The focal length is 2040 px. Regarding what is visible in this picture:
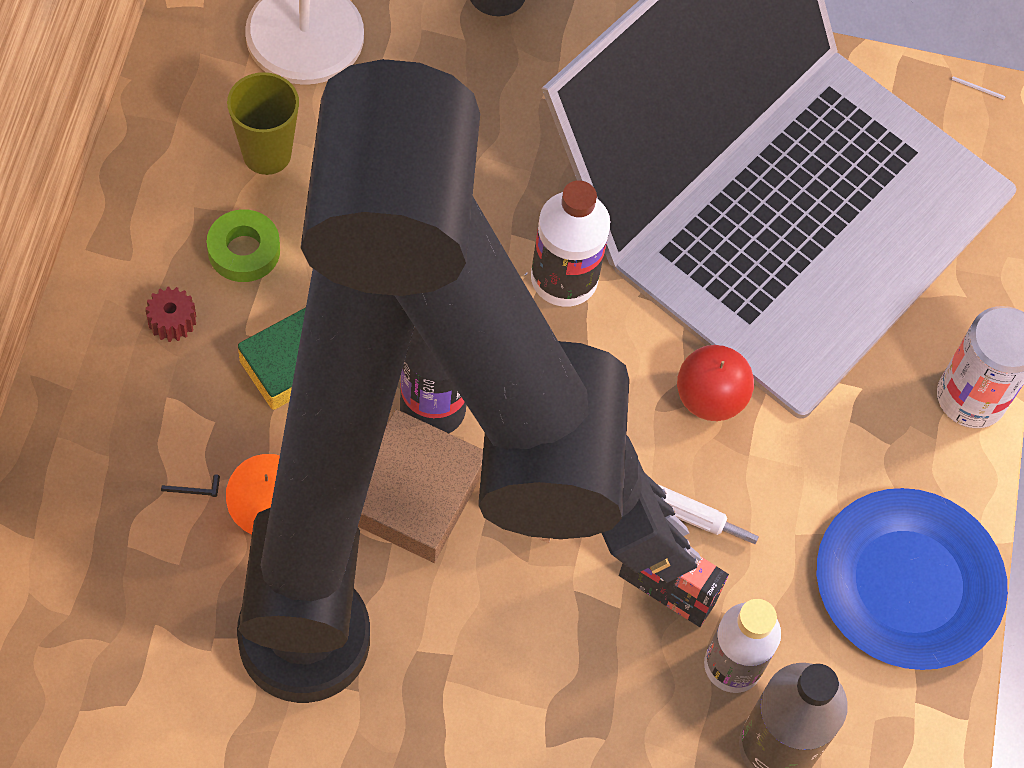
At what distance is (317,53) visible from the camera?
198.5cm

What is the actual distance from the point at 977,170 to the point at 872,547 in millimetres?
416

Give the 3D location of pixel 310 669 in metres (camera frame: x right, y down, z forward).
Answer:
(-0.167, 0.237, 1.693)

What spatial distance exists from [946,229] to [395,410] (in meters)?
0.566

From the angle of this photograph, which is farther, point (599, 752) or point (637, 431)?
point (637, 431)

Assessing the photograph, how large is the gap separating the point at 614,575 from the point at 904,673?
0.866 feet

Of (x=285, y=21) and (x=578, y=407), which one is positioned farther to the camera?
(x=285, y=21)

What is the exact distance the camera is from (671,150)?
191.1cm

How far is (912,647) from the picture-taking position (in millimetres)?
1764

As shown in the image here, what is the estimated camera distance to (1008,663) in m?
2.709

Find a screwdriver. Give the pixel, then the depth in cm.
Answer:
(705, 516), 179.3 cm

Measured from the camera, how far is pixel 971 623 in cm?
177.7

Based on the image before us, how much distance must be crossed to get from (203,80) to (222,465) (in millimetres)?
411

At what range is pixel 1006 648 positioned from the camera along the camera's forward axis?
8.919 ft

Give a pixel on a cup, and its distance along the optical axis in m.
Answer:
[264, 120], 1.940 m

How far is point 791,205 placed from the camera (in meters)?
1.951

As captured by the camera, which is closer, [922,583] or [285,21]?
[922,583]

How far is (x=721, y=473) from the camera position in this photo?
1836mm

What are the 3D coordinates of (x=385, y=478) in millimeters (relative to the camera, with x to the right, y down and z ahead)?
(-110, 82, 1775)
